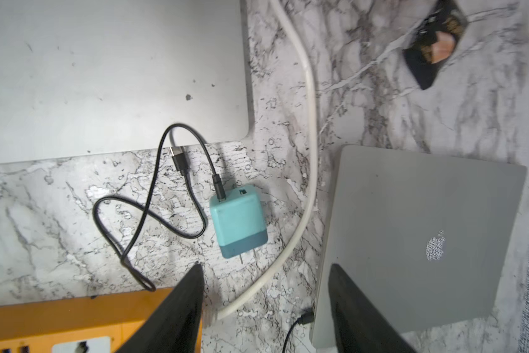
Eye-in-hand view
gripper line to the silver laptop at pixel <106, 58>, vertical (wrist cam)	8 centimeters up
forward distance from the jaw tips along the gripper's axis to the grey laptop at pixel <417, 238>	13 centimeters
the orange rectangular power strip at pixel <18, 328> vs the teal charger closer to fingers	The teal charger
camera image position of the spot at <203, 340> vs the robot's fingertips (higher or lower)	Lower
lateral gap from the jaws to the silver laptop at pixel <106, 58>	11 centimeters to the left
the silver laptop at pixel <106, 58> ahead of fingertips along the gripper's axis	9 centimeters
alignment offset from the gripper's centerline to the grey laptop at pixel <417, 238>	18 centimeters to the right, then 11 centimeters down
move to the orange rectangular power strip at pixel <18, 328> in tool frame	17 centimeters to the left, then 7 centimeters down, then 2 centimeters forward
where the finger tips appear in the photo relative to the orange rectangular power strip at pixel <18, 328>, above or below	Above
